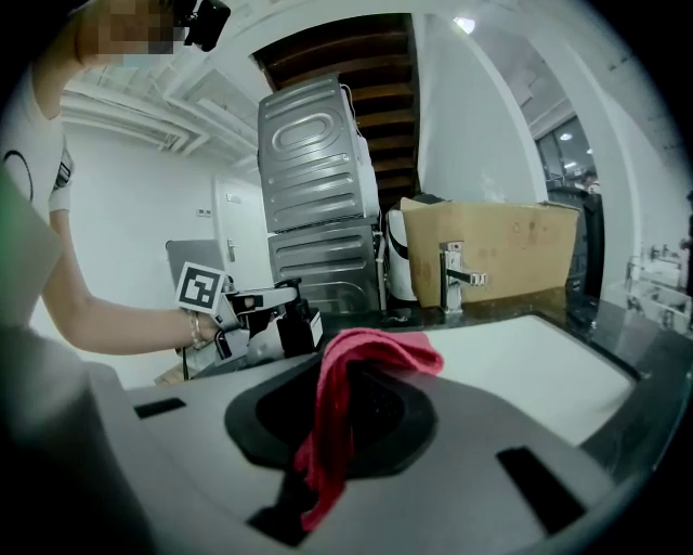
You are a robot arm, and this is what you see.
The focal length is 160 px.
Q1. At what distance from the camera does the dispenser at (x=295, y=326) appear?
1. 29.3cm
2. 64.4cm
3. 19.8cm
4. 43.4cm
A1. 1

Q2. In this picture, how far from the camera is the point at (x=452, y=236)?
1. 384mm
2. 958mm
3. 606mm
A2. 1

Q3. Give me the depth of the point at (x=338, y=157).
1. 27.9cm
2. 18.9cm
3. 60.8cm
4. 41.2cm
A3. 3

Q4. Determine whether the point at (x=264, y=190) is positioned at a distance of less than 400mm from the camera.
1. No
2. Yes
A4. 1

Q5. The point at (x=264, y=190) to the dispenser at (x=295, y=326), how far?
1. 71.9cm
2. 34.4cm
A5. 1

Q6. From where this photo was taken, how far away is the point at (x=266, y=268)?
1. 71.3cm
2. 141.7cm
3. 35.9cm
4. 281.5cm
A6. 4

